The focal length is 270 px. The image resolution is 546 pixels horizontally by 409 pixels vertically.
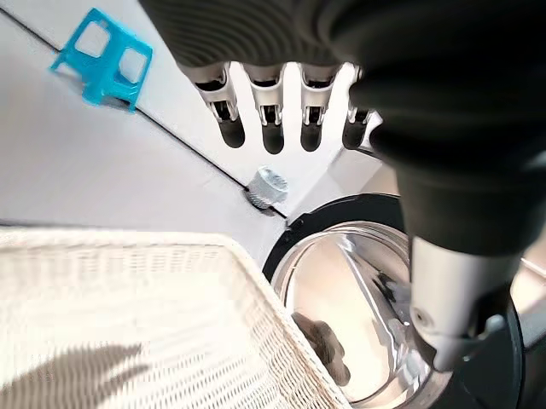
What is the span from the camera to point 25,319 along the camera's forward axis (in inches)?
9.16

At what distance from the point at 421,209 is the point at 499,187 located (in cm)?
1.8

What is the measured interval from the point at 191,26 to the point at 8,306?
288 millimetres

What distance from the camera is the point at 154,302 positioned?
332 millimetres

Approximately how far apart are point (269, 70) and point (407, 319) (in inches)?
18.53

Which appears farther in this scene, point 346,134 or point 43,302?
point 43,302

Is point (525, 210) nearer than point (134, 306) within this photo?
Yes

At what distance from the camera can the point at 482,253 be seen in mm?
72

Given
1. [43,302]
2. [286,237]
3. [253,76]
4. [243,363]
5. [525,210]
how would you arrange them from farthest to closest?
[286,237]
[243,363]
[43,302]
[253,76]
[525,210]

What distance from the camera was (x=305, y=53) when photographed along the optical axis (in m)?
0.08

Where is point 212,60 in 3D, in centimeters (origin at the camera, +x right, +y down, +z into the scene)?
(-2.2, -5.2, 8.8)

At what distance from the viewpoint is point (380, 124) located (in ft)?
0.23

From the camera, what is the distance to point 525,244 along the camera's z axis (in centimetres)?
6.8

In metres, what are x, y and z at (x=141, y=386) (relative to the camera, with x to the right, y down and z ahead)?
(-0.131, 0.159, 0.255)

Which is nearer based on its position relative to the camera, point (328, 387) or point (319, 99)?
point (319, 99)

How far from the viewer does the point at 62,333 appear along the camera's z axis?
0.25m

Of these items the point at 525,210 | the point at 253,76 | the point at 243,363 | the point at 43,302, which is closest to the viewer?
the point at 525,210

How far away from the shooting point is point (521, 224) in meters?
0.06

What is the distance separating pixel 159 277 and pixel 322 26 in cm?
34.6

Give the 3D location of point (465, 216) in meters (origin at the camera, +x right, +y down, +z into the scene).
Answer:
(0.047, -0.001, 0.068)

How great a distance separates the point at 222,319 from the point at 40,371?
0.20m

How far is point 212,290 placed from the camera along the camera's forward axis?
1.312 feet

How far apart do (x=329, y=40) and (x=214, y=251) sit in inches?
14.11
